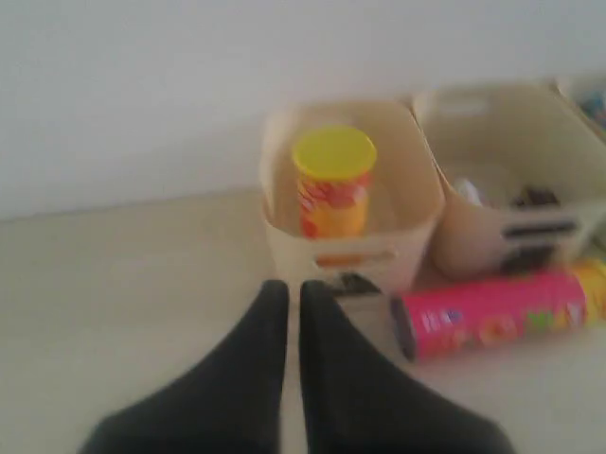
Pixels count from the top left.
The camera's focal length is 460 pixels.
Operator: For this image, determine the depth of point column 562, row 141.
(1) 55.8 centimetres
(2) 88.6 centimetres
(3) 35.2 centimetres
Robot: 1
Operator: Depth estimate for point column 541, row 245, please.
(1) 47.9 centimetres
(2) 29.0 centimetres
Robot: 1
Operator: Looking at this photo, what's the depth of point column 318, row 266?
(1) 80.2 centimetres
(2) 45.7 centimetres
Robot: 2
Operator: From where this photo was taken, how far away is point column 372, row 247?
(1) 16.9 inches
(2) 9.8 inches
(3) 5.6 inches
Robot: 1
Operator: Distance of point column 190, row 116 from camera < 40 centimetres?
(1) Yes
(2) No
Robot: 2
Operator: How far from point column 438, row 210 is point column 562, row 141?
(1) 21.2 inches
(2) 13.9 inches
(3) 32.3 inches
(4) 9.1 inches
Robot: 4
